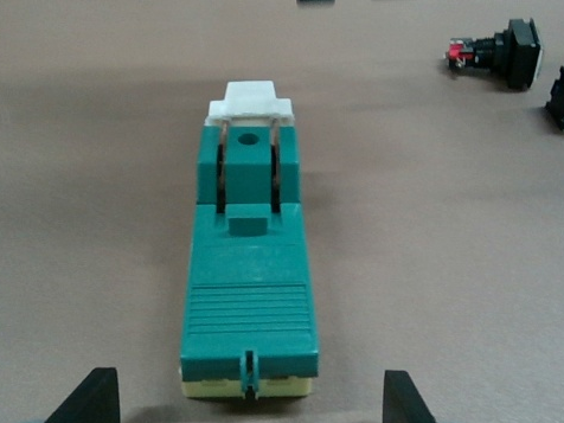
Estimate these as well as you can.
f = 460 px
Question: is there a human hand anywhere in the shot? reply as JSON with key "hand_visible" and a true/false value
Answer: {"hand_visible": false}

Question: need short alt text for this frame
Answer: Teal and white electrical part on a tabletop

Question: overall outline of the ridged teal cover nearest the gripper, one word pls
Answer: rectangular

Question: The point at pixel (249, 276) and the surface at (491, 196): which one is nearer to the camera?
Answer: The point at pixel (249, 276)

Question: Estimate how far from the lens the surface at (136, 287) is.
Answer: 191 mm

